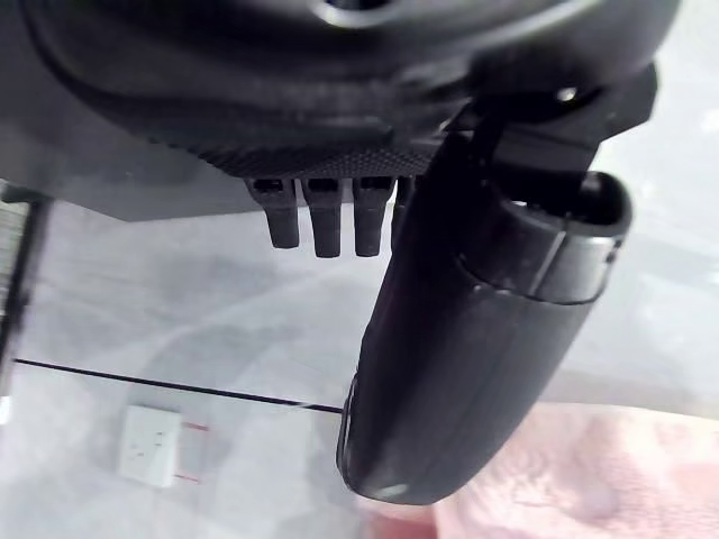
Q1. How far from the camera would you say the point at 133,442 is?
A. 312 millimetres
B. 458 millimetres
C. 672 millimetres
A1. B.

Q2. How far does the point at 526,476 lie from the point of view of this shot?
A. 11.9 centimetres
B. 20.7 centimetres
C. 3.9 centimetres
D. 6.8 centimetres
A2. B.

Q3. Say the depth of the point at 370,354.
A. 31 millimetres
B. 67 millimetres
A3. B.

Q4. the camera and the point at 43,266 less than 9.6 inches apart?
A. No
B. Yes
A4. A.

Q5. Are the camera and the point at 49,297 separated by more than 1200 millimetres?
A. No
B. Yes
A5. A.

